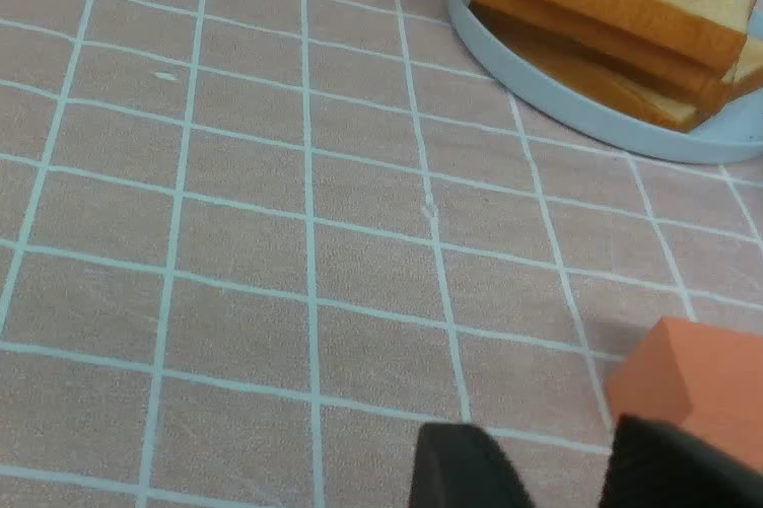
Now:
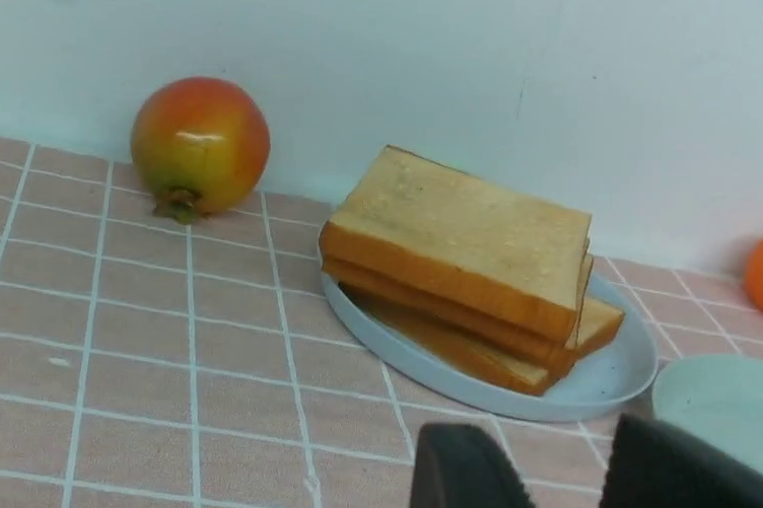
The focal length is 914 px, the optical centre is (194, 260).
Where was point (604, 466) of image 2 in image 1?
[744, 213]
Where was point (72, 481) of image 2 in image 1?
[182, 192]
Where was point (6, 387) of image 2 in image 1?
[112, 98]
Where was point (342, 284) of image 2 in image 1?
[474, 5]
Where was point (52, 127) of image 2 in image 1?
out of view
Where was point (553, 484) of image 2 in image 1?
[690, 225]
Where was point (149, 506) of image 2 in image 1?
[261, 220]
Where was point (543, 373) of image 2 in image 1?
[690, 111]
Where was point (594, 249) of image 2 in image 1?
out of view
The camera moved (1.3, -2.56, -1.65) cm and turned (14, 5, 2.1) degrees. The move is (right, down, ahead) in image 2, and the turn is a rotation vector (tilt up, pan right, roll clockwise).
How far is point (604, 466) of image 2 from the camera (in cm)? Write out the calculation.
In image 1: (744, 213)
Lens distortion: small
Without the rotation = (744, 213) rotated by (-14, -5, -2.1) degrees = (649, 417)
Disparity in y = 417 - 466 = -49 px
Pixels from centre = 417 - 260 = 157 px
Depth = (focal length * move down - pixels from centre * move ahead) / disparity = (914 * (-2.56) - 157 * (-1.65)) / (-49) = (-2339.84 - (-259.05)) / (-49) = -2080.79 / (-49) = 42.5 cm
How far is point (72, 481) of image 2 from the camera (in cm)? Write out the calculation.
In image 1: (182, 192)
Lens distortion: small
Without the rotation = (182, 192) rotated by (-14, -5, -2.1) degrees = (103, 419)
Disparity in y = 419 - 481 = -62 px
Pixels from centre = 419 - 260 = 159 px
Depth = (focal length * move down - pixels from centre * move ahead) / disparity = (914 * (-2.56) - 159 * (-1.65)) / (-62) = (-2339.84 - (-262.35)) / (-62) = -2077.49 / (-62) = 33.5 cm
